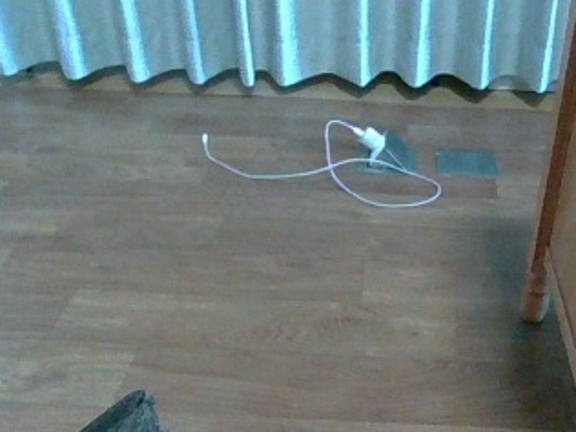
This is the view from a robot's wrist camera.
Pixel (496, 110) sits 163 cm from the camera.
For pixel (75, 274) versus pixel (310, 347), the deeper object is pixel (75, 274).
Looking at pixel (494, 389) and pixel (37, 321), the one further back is pixel (37, 321).
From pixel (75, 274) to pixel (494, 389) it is 62 cm.
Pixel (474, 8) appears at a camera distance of 160 cm.
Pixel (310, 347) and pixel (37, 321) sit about 37 cm from each other.
